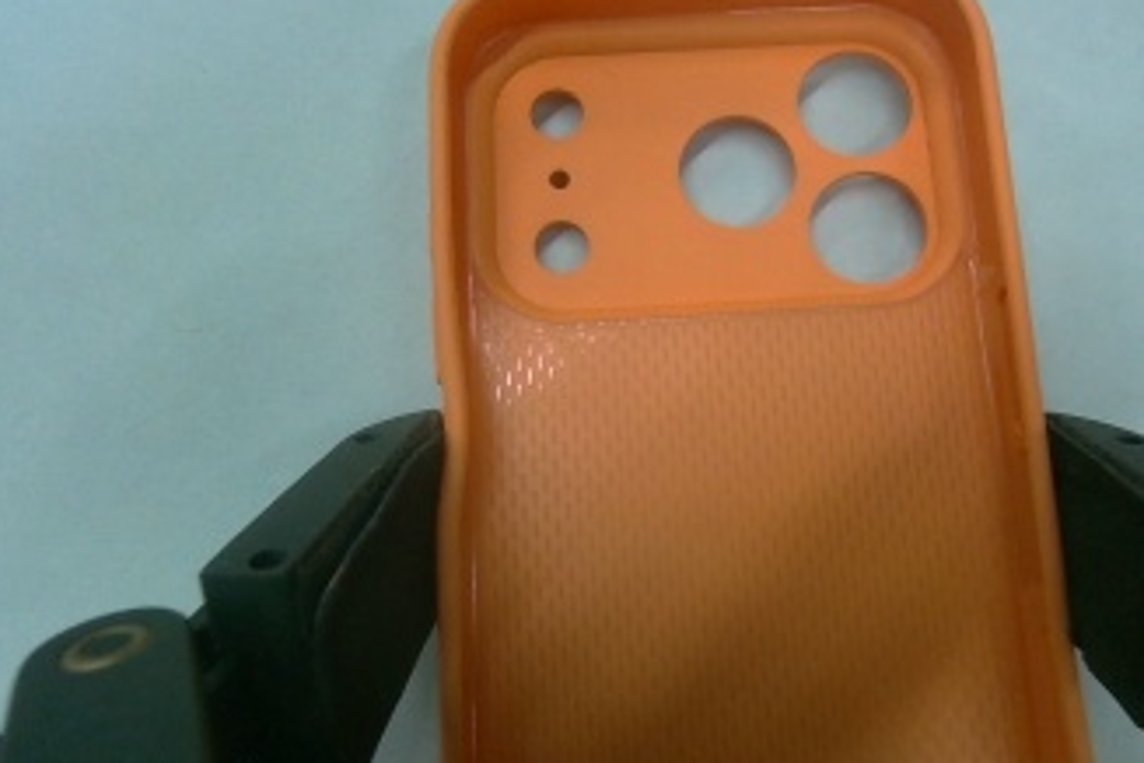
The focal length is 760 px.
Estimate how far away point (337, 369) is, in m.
0.10
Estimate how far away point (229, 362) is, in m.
0.10
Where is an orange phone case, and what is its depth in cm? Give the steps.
Position in the image: (753, 621)
Edges: (448, 415), (1039, 404)
Size in the image = sqrt((1039 - 448)^2 + (415 - 404)^2) = 591 px
Actual size: about 6.6 cm
Depth = focal length * actual size / size in the image = 760 * 6.6 / 591 = 8.5 cm
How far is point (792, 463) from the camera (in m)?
0.09
